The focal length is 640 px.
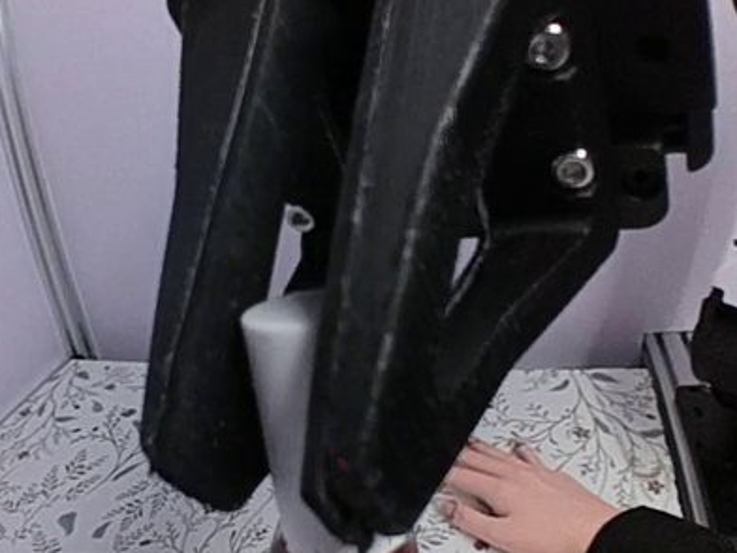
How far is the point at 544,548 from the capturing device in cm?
39.7

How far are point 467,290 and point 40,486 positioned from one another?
0.589 meters

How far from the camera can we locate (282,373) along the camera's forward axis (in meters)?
0.063

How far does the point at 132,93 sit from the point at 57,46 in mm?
122

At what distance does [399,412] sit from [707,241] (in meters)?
0.670

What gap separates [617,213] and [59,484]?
590 millimetres

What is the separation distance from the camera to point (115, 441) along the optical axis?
603 millimetres

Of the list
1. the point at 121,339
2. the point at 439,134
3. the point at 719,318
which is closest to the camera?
the point at 439,134

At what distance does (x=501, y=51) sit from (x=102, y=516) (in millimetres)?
548

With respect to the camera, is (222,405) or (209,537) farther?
(209,537)

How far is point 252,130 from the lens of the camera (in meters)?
0.074

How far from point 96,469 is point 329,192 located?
574mm

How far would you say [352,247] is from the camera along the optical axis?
60 mm

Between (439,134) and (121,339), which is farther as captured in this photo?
(121,339)

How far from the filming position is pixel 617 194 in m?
0.104

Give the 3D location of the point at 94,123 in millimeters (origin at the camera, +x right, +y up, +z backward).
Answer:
(-324, 184, -701)

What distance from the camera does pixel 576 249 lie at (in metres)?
0.098

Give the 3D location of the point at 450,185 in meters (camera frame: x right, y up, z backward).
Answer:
(0.008, 0.009, -0.062)

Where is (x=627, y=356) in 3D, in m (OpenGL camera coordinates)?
(0.296, -0.090, -0.690)

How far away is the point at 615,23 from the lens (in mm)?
98

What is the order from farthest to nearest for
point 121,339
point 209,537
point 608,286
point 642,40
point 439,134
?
point 121,339
point 608,286
point 209,537
point 642,40
point 439,134

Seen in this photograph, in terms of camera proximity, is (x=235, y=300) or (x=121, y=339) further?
(x=121, y=339)

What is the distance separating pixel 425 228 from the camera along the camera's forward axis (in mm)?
59
